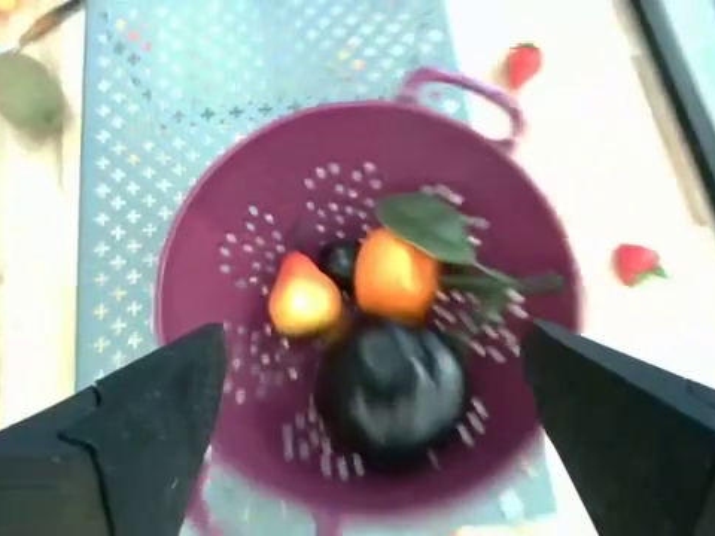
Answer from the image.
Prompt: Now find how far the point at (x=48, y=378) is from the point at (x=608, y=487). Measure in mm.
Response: 377

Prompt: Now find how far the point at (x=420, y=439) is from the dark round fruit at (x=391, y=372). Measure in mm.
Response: 24

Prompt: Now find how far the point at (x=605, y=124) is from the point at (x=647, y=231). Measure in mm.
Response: 103

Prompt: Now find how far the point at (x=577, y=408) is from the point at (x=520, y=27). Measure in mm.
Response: 463

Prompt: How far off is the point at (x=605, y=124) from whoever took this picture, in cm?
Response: 43.8

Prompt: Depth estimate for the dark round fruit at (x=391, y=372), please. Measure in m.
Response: 0.169

